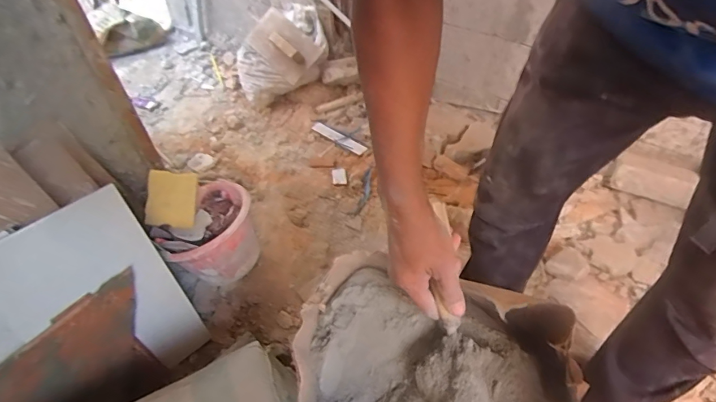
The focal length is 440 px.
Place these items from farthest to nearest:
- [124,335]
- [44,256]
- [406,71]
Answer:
[124,335] > [44,256] > [406,71]

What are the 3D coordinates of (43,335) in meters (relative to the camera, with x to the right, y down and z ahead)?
(-0.514, 0.220, 0.721)

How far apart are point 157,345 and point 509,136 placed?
75.9 centimetres

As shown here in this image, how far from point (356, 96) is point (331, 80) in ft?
0.348

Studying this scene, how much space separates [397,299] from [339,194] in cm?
76.7

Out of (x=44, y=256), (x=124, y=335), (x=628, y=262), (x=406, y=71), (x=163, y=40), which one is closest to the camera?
(x=406, y=71)

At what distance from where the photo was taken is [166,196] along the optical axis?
993 mm

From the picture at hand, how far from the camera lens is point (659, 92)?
46.7cm

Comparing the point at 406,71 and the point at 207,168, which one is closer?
the point at 406,71

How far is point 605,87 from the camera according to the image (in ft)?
1.609

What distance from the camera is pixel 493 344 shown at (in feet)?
1.644

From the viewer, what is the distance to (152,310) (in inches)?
33.54

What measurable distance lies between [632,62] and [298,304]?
799 millimetres

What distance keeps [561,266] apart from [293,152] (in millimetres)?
857

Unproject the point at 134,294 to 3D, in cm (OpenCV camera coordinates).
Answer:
(-41.3, 17.3, 81.4)

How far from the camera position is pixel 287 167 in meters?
1.401

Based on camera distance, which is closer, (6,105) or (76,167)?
(6,105)

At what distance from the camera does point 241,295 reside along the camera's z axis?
3.319ft

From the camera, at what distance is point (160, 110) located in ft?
5.430

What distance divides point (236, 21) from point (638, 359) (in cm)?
168.2

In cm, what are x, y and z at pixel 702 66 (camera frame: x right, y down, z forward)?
(33.5, -13.1, 42.9)

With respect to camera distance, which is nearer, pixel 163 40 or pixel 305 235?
pixel 305 235

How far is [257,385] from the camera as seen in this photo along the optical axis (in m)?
0.580
